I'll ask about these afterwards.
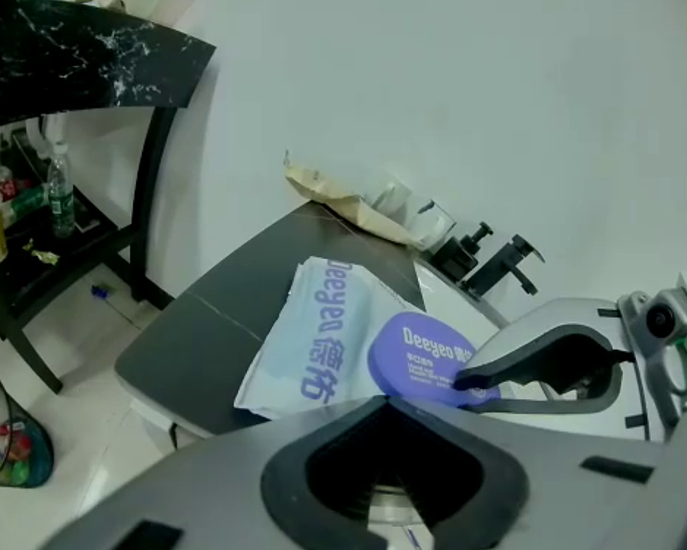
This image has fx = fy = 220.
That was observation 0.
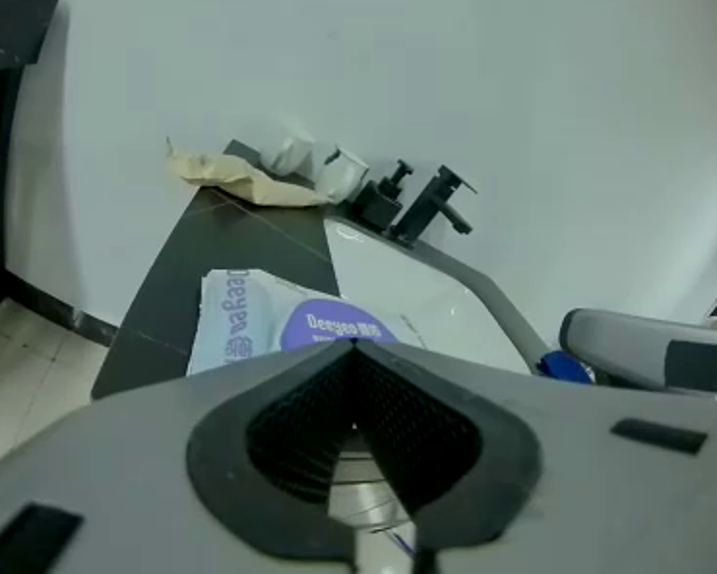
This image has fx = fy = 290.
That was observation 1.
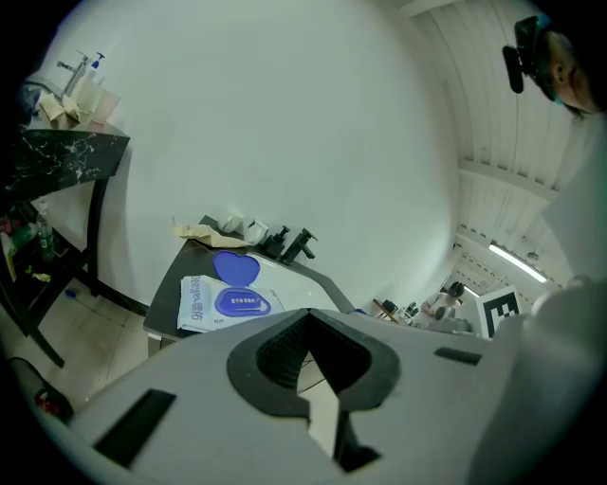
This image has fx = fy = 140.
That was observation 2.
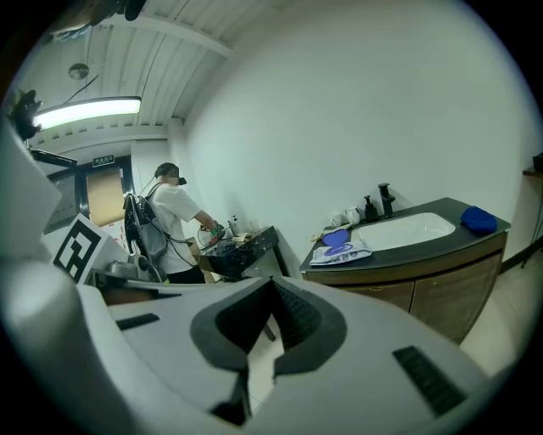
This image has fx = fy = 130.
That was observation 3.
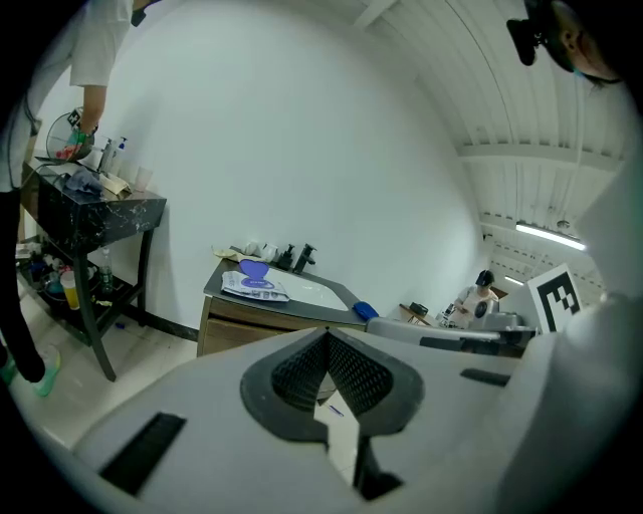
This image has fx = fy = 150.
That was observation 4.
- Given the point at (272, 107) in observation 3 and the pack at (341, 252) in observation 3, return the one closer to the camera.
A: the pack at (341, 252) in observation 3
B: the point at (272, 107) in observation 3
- A: the pack at (341, 252) in observation 3
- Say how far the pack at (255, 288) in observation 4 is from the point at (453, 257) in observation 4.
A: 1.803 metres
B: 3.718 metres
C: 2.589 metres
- C: 2.589 metres
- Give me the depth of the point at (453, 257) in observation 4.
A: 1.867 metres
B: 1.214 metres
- A: 1.867 metres
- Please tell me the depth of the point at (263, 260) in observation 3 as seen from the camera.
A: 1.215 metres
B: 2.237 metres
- A: 1.215 metres
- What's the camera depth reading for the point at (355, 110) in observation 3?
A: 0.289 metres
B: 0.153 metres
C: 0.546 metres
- C: 0.546 metres
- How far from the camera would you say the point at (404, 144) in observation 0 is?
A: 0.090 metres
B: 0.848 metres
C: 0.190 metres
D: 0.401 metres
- D: 0.401 metres
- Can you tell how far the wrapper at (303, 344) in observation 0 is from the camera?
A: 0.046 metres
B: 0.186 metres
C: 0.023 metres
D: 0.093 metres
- D: 0.093 metres
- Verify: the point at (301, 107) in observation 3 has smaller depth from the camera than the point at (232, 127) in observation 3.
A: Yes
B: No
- A: Yes
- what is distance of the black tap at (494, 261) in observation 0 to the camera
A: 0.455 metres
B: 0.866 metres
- A: 0.455 metres
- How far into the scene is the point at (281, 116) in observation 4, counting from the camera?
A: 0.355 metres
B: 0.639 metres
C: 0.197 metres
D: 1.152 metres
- B: 0.639 metres
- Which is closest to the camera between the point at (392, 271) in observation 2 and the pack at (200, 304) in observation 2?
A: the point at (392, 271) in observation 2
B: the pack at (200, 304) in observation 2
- B: the pack at (200, 304) in observation 2
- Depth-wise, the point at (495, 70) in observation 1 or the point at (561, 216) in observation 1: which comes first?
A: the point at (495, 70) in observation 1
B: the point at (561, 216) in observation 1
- A: the point at (495, 70) in observation 1
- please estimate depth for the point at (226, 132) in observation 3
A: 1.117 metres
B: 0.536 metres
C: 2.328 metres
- A: 1.117 metres
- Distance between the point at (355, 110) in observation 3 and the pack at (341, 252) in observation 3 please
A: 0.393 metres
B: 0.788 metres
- B: 0.788 metres
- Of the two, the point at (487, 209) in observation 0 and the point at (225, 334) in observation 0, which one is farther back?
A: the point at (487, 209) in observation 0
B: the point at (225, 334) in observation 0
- A: the point at (487, 209) in observation 0
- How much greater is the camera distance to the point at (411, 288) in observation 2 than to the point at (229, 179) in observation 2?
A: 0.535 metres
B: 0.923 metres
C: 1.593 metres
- C: 1.593 metres
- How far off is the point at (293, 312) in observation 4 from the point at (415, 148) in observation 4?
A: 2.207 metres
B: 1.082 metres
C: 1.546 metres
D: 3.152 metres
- C: 1.546 metres
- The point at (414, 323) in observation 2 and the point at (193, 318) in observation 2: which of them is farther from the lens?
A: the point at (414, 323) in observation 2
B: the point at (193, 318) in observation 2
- A: the point at (414, 323) in observation 2
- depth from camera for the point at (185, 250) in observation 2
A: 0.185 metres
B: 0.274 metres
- B: 0.274 metres
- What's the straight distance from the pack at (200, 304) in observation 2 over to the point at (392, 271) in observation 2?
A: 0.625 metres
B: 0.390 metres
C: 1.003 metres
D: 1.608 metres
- D: 1.608 metres
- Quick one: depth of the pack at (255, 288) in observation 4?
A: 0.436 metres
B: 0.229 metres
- A: 0.436 metres
